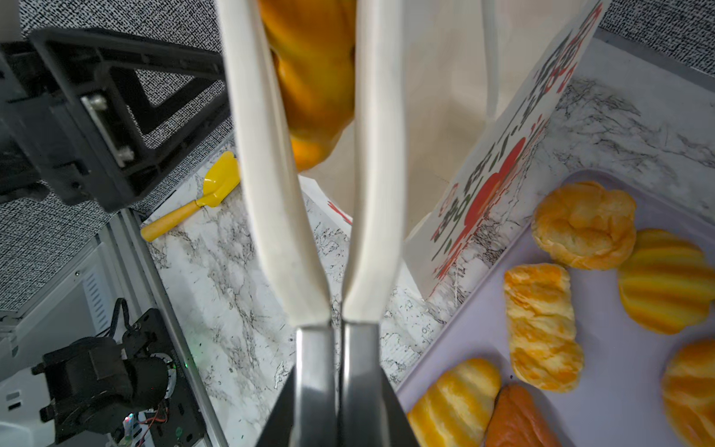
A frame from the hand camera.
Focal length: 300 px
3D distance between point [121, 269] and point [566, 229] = 26.5 in
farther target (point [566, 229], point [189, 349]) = point [189, 349]
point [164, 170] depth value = 5.4 in
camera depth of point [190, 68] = 5.5 in
